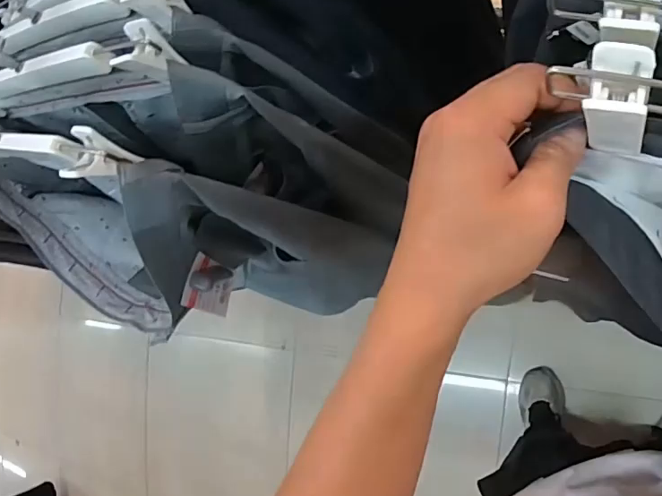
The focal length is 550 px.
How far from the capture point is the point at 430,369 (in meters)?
0.236

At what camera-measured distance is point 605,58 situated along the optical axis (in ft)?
0.586

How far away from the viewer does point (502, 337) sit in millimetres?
1269

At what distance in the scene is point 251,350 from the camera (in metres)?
1.622

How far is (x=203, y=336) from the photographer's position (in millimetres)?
1723

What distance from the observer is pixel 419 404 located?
242 millimetres

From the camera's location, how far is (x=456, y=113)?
20.7 centimetres

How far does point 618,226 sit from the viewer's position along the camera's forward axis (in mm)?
251

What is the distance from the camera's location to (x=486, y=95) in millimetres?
208
